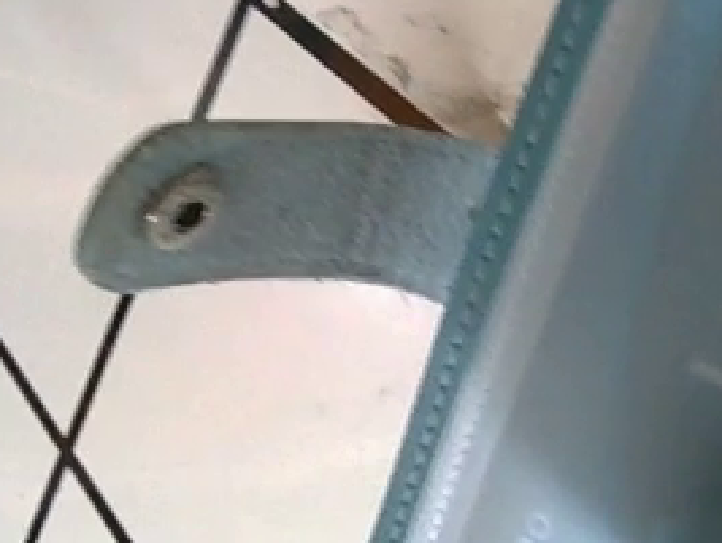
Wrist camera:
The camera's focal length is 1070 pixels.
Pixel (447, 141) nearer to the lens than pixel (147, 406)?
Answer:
Yes
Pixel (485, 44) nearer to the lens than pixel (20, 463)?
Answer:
Yes
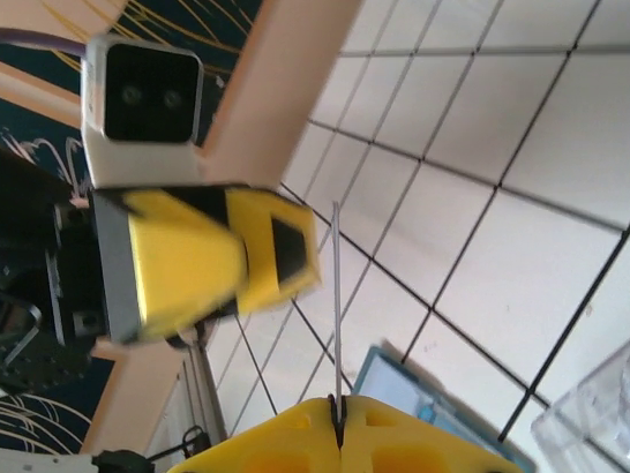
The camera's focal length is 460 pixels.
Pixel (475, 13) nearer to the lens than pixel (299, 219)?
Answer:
No
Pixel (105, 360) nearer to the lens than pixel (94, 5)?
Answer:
No
